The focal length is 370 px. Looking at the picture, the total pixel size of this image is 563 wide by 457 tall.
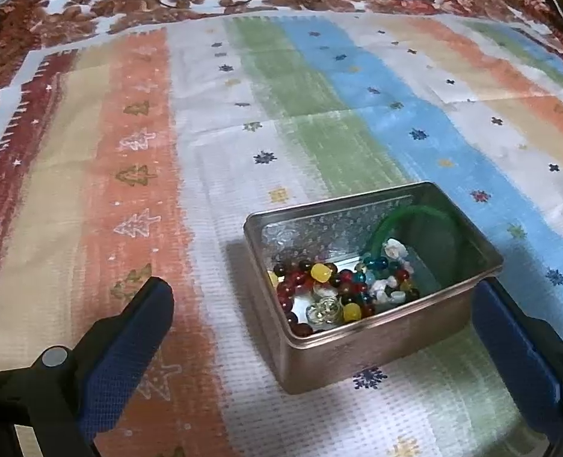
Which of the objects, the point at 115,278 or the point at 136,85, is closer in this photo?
the point at 115,278

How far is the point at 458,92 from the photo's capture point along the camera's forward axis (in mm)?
494

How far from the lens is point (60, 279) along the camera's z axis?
26.1cm

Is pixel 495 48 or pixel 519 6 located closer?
pixel 495 48

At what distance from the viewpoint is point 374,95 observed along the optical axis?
0.47 meters

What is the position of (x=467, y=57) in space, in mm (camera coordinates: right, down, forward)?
(361, -329, 601)

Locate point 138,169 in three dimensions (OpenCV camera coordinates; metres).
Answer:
(-0.149, -0.057, 0.358)

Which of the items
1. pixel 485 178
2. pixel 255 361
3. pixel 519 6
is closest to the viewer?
pixel 255 361

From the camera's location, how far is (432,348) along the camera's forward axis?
23.5 centimetres

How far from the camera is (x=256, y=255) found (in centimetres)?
21.0

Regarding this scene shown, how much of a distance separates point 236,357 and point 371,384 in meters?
0.09

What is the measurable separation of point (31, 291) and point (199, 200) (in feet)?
0.57

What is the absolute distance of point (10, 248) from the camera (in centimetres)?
27.7

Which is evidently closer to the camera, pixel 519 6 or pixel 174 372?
pixel 174 372

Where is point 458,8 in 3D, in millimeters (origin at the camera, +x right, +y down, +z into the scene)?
(526, -656, 877)

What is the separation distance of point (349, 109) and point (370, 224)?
234 mm

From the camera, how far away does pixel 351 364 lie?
0.670 ft

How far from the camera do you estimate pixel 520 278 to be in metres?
0.27

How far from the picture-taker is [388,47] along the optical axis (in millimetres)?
605

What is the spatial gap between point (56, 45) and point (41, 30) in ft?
0.41

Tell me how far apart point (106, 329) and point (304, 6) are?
2.868 ft

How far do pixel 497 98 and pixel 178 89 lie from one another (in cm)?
49.1

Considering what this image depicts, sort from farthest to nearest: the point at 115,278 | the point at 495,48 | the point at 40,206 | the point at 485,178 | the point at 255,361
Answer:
the point at 495,48 > the point at 485,178 > the point at 40,206 > the point at 115,278 > the point at 255,361
